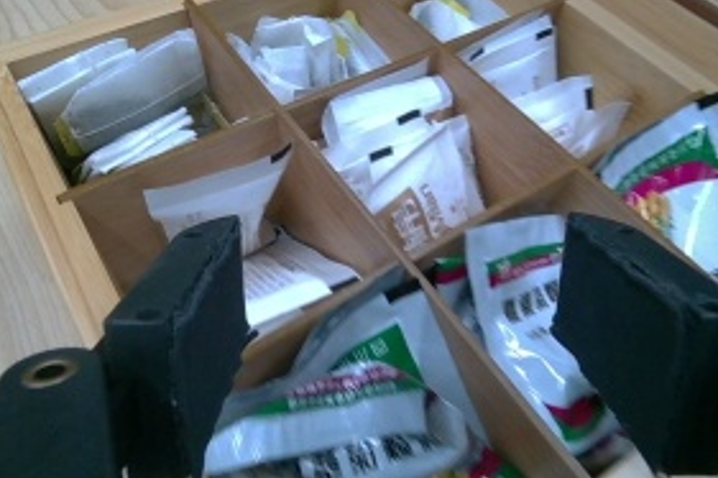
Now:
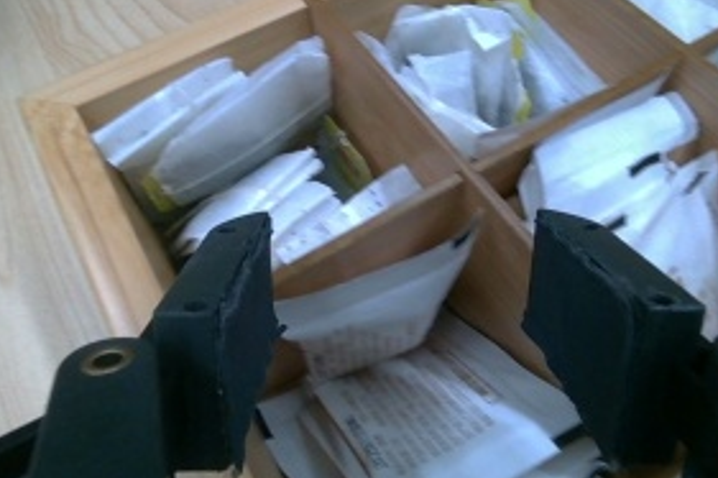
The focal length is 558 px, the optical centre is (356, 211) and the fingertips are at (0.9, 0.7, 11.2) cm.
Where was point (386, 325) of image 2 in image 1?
[224, 217]
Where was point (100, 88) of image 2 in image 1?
[26, 52]
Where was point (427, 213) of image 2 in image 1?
[251, 136]
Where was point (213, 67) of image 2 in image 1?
[112, 44]
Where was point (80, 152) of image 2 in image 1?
[7, 90]
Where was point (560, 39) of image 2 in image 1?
[376, 45]
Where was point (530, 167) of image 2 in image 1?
[327, 113]
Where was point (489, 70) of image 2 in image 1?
[319, 60]
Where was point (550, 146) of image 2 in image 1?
[341, 100]
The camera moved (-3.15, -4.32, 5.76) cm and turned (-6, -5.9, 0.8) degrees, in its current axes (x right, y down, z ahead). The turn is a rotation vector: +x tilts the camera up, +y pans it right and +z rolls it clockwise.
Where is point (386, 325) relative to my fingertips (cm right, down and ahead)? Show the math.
Same point in image 1: (224, 217)
Lens distortion: small
Without the rotation = (224, 217) rotated by (6, 5.9, -0.8) degrees = (283, 160)
Shift in y = 160 - 325 = -165 px
Pixels from centre = 160 - 211 = -51 px
Depth = (focal length * move down - pixels from centre * move ahead) / shift = (558 * (-4.32) - (-51) * 5.76) / (-165) = (-2410.56 - (-293.76)) / (-165) = -2116.8 / (-165) = 12.8 cm
Right of the camera = (x - centre x) * depth / focal length = (386 - 356) * 12.8 / 558 = 0.7 cm
Down from the camera = (y - centre y) * depth / focal length = (325 - 211) * 12.8 / 558 = 2.6 cm
From the fingertips = (right, down, depth) - fingertips = (0.7, 2.6, 12.8) - (0.9, 0.7, 11.2) = (-0.2, 1.9, 1.6) cm
If I closed now, would that point be between the fingertips? no
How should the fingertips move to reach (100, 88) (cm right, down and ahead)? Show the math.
Same point in image 1: (26, 52)
Lens distortion: small
Without the rotation = (26, 52) rotated by (6, 5.9, -0.8) degrees = (87, 1)
Shift in y = 1 - 88 = -87 px
Pixels from centre = 1 - 211 = -210 px
Depth = (focal length * move down - pixels from centre * move ahead) / shift = (558 * (-4.32) - (-210) * 5.76) / (-87) = (-2410.56 - (-1209.6)) / (-87) = -1200.96 / (-87) = 13.8 cm
Right of the camera = (x - centre x) * depth / focal length = (100 - 356) * 13.8 / 558 = -6.3 cm
Down from the camera = (y - centre y) * depth / focal length = (88 - 211) * 13.8 / 558 = -3.0 cm
From the fingertips = (right, down, depth) - fingertips = (-6.3, -3.0, 13.8) - (0.9, 0.7, 11.2) = (-7.2, -3.7, 2.6) cm
If I closed now, would that point be between the fingertips? no
